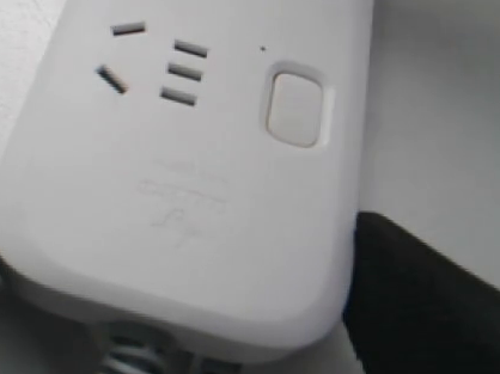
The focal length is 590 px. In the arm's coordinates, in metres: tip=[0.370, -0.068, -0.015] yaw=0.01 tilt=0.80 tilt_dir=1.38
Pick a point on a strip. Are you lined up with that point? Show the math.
Strip: pixel (193, 152)
Going straight down, the gripper lands at: (174, 280)
Error right in the image ≈ -0.003 m
Error up in the image ≈ 0.019 m
Image right, in the arm's axes = (cos(yaw), sin(yaw)) = (cos(0.01), sin(0.01)) = (1.000, 0.010)
Image up, in the arm's axes = (-sin(yaw), cos(yaw)) = (-0.010, 1.000)
Move = error right * image right + error up * image up = -0.003 * (1.000, 0.010) + 0.019 * (-0.010, 1.000) = (-0.003, 0.019) m
New position = tip + move = (0.370, -0.068) + (-0.003, 0.019) = (0.367, -0.049) m
Length of the move = sqrt((-0.003)^2 + 0.019^2) = 0.019 m
Lined up (within 0.02 m)? 0.019 < 0.02, so yes
